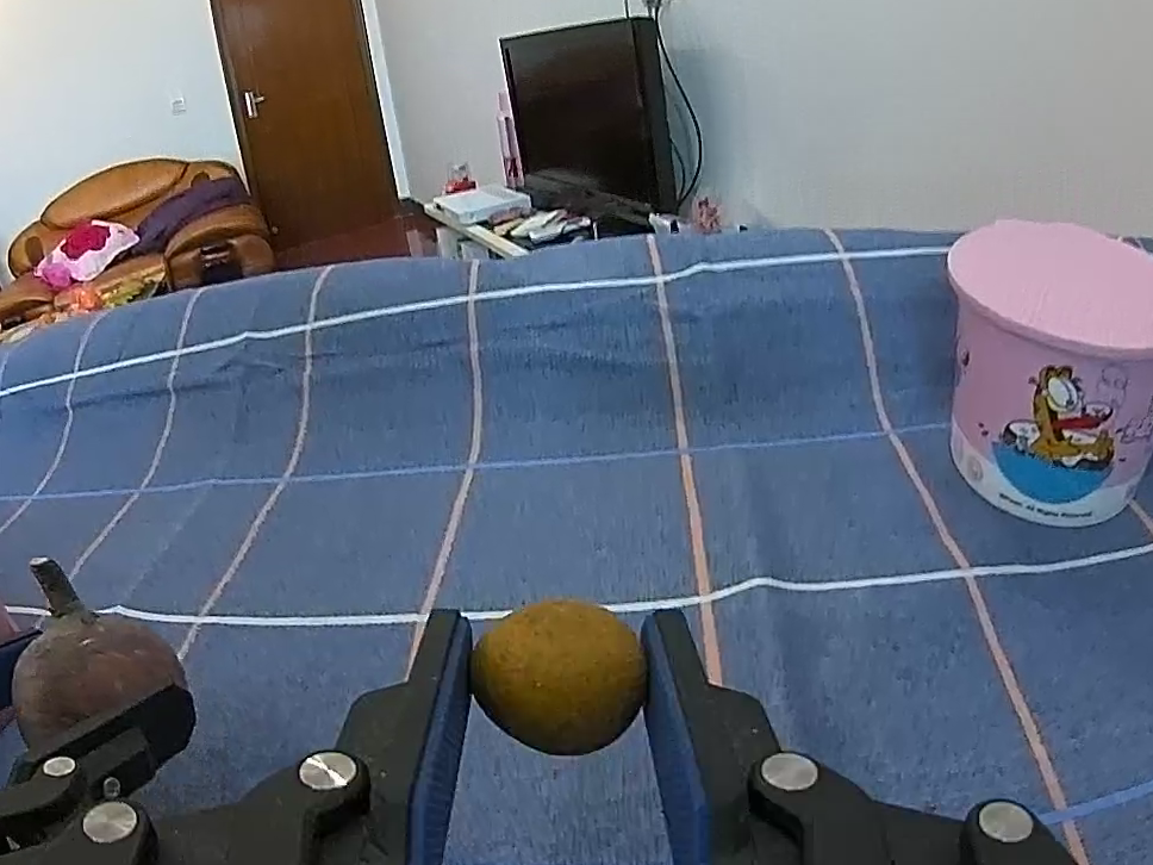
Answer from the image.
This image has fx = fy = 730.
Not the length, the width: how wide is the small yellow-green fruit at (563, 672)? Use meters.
0.025 m
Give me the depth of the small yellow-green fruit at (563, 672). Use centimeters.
10.4 cm
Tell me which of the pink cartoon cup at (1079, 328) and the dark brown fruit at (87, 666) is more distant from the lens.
the pink cartoon cup
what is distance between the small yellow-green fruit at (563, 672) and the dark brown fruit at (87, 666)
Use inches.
4.7 in
